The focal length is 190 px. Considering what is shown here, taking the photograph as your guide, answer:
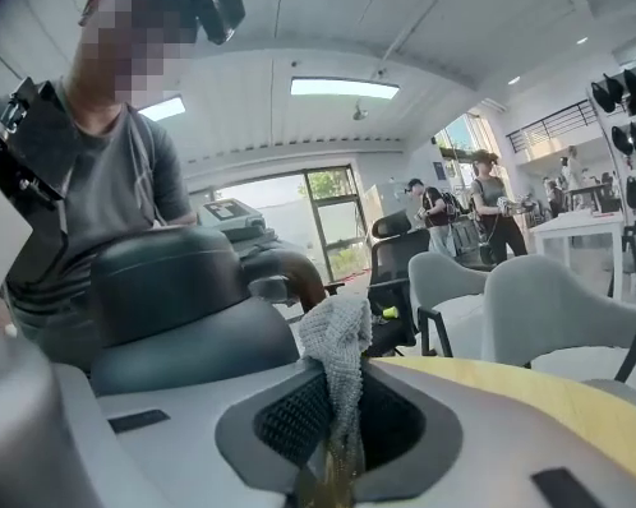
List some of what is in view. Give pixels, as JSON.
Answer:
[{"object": "grey mesh cloth", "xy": [336, 338]}]

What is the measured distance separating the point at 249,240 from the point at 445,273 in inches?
35.65

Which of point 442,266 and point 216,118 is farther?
point 216,118

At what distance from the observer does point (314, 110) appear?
2312mm

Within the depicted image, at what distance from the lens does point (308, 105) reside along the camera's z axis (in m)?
2.19

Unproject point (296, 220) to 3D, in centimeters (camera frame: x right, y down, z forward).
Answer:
(-37.5, -59.3, 338.0)

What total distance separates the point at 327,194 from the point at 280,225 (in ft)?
3.41

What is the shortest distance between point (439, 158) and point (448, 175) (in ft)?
1.51

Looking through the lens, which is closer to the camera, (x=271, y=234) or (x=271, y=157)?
(x=271, y=234)

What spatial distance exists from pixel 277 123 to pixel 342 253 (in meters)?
2.39

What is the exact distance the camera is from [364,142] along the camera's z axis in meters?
3.26

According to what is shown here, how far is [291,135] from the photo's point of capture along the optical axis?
2.82 m

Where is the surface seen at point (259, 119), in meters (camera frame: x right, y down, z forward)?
(-0.818, -1.789, 2.281)

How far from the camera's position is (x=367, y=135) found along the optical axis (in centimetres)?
312.4

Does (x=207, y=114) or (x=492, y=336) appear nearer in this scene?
(x=492, y=336)

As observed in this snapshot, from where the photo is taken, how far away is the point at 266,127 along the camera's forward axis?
97.67 inches

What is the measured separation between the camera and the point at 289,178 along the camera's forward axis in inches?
133.37

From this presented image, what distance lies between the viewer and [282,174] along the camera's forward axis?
3373mm
